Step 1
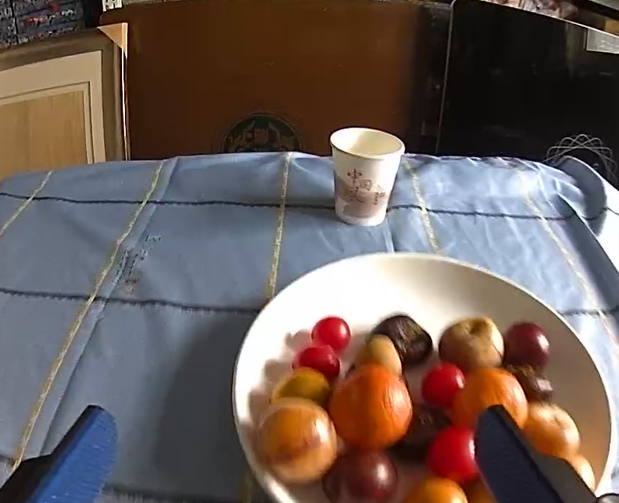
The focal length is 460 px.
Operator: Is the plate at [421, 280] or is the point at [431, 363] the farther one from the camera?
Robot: the plate at [421, 280]
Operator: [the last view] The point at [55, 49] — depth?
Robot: 104.9 cm
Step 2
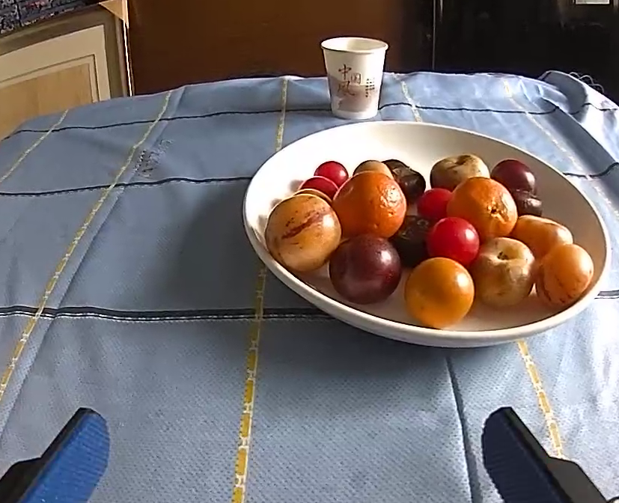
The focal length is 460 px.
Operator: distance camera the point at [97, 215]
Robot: 36.8 cm
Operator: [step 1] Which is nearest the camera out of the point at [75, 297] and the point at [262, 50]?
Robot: the point at [75, 297]
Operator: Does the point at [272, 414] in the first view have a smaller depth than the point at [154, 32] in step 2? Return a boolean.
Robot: true
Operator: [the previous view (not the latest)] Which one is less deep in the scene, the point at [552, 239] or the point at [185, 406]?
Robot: the point at [185, 406]
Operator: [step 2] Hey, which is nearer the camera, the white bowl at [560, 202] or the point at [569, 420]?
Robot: the point at [569, 420]
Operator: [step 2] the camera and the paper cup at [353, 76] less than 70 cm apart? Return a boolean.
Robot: true
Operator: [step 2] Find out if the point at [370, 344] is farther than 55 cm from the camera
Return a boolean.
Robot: false
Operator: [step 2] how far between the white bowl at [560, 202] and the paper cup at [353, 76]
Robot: 25.7 cm
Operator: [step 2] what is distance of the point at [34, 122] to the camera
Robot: 56.3 cm
